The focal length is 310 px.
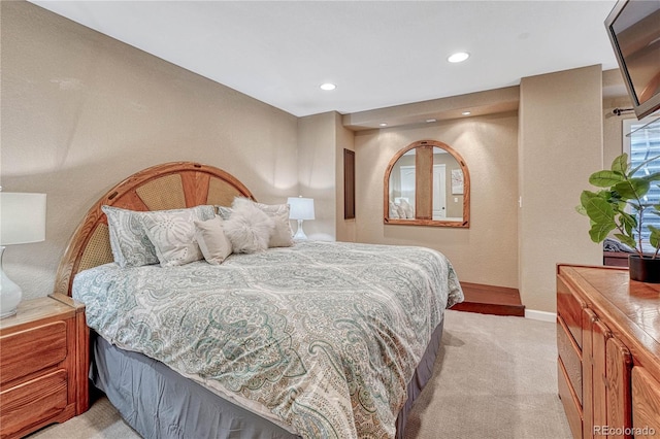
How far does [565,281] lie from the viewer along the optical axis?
5.53 feet

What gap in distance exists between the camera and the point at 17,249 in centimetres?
194

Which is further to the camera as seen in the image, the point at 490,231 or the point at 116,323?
the point at 490,231

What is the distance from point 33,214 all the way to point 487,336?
348 centimetres

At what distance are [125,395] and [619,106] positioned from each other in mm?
5336

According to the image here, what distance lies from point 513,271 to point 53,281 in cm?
468

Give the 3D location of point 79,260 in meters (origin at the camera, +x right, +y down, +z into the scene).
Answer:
(-1.76, 0.29, 2.16)

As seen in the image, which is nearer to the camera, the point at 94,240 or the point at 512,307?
the point at 94,240

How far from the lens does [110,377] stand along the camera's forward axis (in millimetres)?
1843

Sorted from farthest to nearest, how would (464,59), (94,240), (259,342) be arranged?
(464,59)
(94,240)
(259,342)

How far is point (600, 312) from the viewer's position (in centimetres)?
111

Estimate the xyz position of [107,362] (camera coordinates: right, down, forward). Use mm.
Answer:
(-1357, 872, 1871)

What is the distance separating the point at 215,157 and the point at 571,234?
3.75 meters

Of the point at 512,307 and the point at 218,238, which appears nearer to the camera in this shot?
the point at 218,238

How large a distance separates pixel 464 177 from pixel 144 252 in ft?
12.6

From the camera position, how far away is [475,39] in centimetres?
250

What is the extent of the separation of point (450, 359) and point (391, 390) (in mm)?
1459

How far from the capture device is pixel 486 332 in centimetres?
294

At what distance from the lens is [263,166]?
3.99m

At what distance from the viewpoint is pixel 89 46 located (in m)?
2.31

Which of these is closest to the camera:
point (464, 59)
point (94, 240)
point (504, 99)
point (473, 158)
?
point (94, 240)

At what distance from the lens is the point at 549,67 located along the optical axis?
118 inches

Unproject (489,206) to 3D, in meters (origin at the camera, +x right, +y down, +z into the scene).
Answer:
(2.12, -0.17, 4.08)
